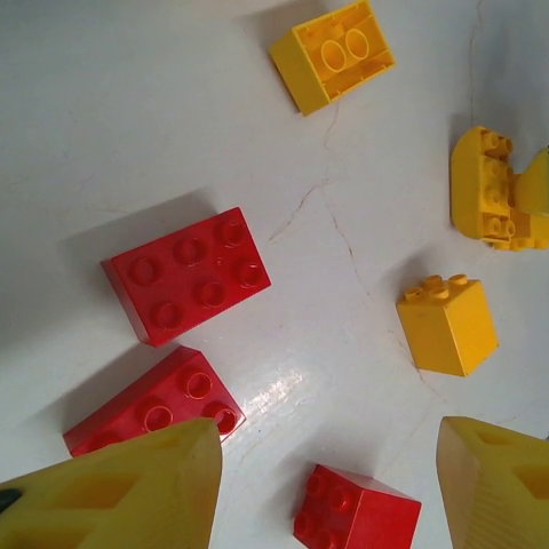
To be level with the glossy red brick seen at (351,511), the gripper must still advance 4.8 cm.
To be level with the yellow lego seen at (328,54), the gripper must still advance 14.3 cm.
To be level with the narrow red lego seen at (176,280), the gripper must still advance 6.3 cm.
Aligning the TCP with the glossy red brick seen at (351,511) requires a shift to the right.
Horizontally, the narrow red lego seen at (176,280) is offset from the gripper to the left.
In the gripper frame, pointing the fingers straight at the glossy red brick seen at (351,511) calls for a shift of 1.0 cm to the right and 8.8 cm down.
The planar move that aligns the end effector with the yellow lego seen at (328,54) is 0.1 cm to the right and 7.4 cm up.
